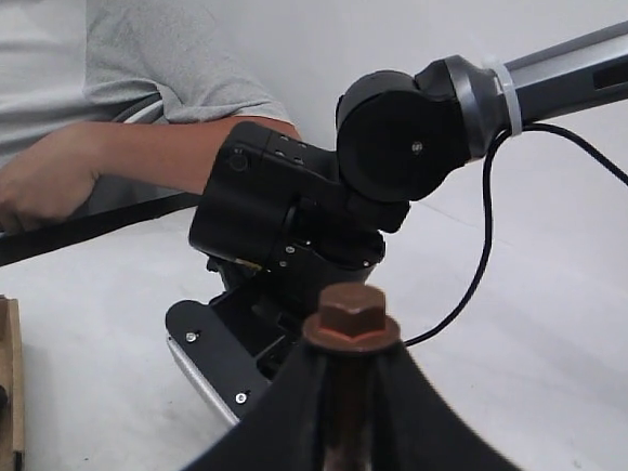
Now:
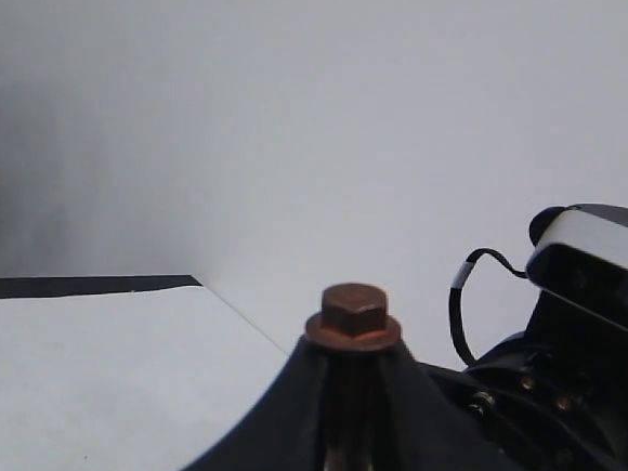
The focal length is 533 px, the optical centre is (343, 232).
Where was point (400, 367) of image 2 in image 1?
on the gripper
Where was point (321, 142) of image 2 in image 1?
out of view
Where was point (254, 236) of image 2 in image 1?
hidden
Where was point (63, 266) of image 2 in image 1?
hidden
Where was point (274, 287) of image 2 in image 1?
hidden
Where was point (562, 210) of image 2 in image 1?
moved
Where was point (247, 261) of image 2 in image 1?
hidden
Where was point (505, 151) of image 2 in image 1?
out of view
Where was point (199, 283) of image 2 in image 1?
hidden
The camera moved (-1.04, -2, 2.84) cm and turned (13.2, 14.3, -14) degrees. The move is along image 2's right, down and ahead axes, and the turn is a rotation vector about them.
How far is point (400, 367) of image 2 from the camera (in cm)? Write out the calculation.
Same point in image 1: it moves with the camera, so can't triangulate
Estimated depth ≈ 10.0 cm
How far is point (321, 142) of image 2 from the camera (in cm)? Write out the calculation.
Same point in image 1: out of view, so can't triangulate
Estimated depth ≈ 74.0 cm
